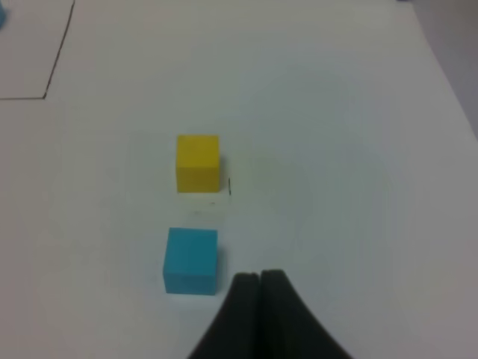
Is 5 inches of forward travel too little to carry the fingertips to the point where they line up with the blue cube at pixel (190, 268)? (Y/N)
Y
Looking at this image, would you say the blue cube at pixel (190, 268) sits to the right of the gripper? (Y/N)
N
Answer up or down. In the frame, which way is the yellow cube at pixel (198, 149) from the blue cube at pixel (190, 268)?
up
Is the yellow cube at pixel (198, 149) offset to the left relative to the end effector? (Y/N)
Y
